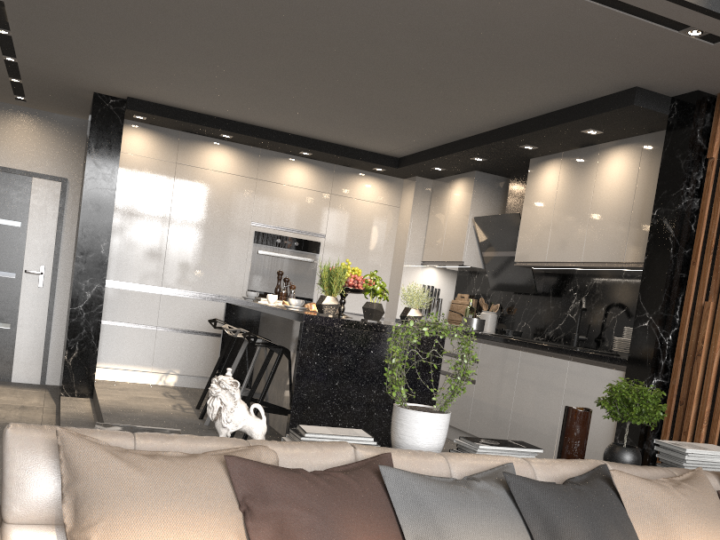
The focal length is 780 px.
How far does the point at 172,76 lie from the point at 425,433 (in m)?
3.93

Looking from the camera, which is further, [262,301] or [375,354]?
[262,301]

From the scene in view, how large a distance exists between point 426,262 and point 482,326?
4.13 ft

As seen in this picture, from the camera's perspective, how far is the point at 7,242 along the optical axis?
7681 mm

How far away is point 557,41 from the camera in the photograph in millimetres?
3920

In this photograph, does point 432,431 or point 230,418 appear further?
point 432,431

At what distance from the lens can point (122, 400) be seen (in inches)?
239

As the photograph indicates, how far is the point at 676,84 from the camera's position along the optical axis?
427 centimetres

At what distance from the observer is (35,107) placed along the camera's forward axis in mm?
7738

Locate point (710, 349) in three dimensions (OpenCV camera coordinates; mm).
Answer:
(1840, 414, 4000)

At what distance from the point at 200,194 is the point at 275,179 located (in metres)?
0.73

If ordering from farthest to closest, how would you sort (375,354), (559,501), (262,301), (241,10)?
(262,301) → (375,354) → (241,10) → (559,501)

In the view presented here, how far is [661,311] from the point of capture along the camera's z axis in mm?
4245

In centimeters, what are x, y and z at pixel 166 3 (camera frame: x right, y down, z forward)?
(-100, -136, 428)

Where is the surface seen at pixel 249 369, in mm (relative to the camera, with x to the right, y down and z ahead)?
(-737, 671, 5186)

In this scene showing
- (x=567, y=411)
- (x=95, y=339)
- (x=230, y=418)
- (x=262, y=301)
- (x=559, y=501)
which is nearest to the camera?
(x=559, y=501)

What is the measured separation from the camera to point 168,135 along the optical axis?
23.6 ft

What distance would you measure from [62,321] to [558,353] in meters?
5.12

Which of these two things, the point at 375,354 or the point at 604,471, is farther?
the point at 375,354

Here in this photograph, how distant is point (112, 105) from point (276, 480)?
5.41 metres

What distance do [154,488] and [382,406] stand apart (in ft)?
9.03

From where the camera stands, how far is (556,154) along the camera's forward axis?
583 cm

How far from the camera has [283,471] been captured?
2.01 m
